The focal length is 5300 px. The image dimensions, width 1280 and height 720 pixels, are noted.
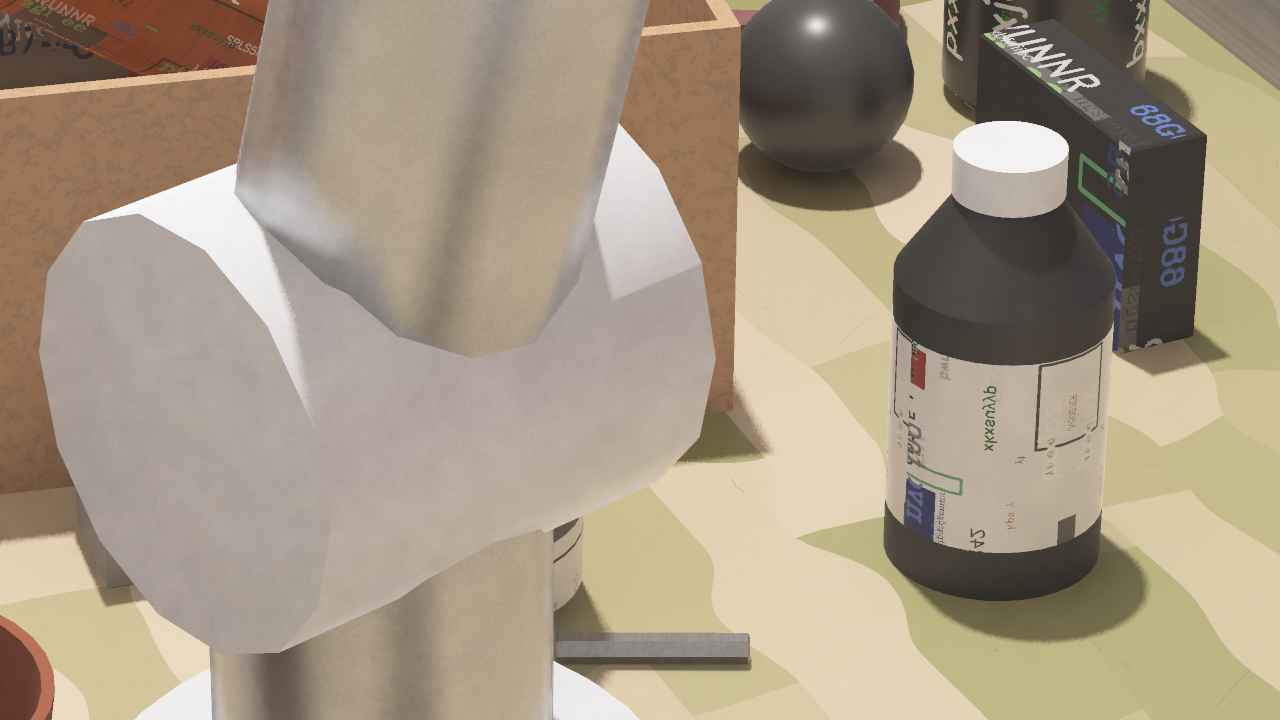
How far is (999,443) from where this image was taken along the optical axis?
1385mm

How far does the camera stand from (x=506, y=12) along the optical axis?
1100mm

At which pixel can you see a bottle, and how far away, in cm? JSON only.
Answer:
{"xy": [999, 378], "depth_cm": 137.5}

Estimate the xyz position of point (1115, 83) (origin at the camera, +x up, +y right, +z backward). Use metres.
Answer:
(0.080, 0.137, -1.531)

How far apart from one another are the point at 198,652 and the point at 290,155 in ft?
0.891

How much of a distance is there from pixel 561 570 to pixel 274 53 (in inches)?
11.07

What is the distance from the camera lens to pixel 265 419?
115.2cm

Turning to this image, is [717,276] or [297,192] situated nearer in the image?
[297,192]

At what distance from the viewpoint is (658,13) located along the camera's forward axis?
150.9cm

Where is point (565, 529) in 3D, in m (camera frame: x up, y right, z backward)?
(-0.044, -0.019, -1.382)

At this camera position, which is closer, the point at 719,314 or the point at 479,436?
the point at 479,436

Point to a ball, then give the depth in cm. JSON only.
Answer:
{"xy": [823, 82], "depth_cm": 159.0}

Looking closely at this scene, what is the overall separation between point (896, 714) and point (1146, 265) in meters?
0.211

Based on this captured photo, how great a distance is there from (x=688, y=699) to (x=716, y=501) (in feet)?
0.330

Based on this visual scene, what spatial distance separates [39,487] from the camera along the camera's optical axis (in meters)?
1.454

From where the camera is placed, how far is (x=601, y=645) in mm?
1375

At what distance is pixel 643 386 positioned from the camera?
3.937 feet

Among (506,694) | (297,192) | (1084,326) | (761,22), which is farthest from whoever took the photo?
(761,22)

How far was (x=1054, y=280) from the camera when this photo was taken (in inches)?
53.98
